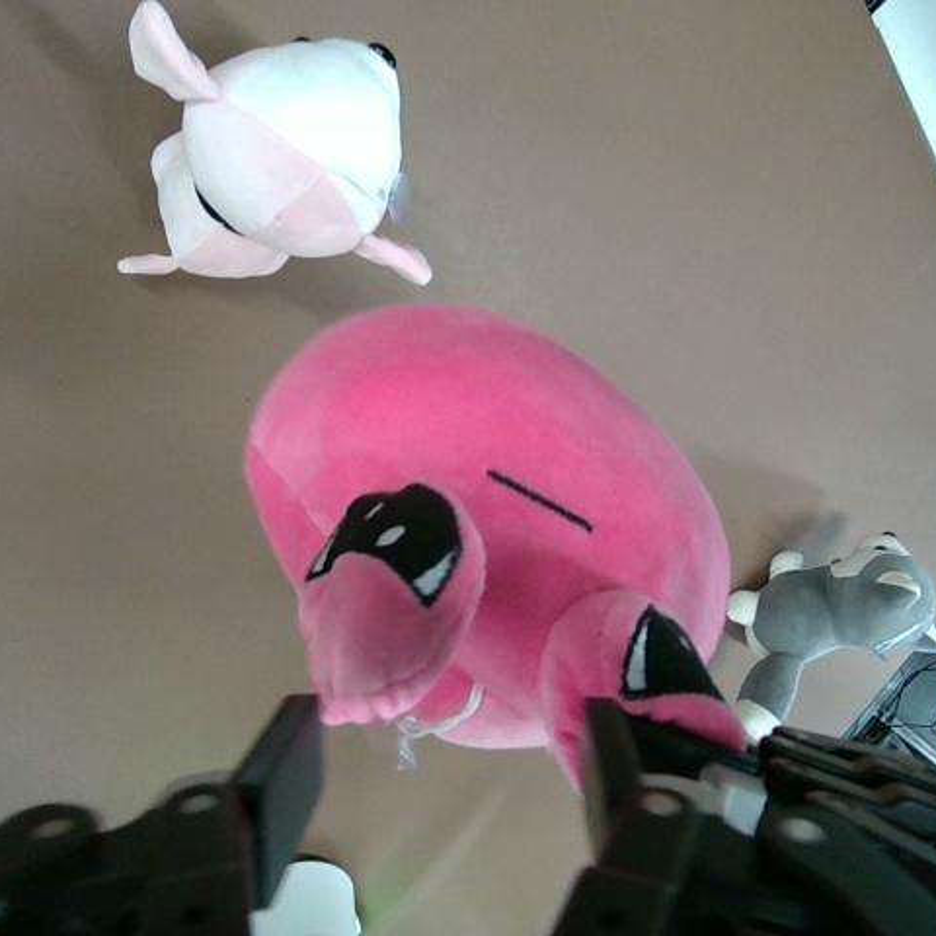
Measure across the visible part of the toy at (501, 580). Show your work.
True size: about 15.7 cm
Edges: (442, 306), (538, 746)
Apparent size = sqrt((538 - 442)^2 + (746 - 306)^2) = 450 px
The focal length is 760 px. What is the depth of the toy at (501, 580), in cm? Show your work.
Depth = focal length * true size / apparent size = 760 * 15.7 / 450 = 26.5 cm
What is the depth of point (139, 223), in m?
0.464
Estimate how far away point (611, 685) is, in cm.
20.5
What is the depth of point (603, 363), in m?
0.657
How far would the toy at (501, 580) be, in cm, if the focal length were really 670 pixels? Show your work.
Depth = focal length * true size / apparent size = 670 * 15.7 / 450 = 23.4 cm
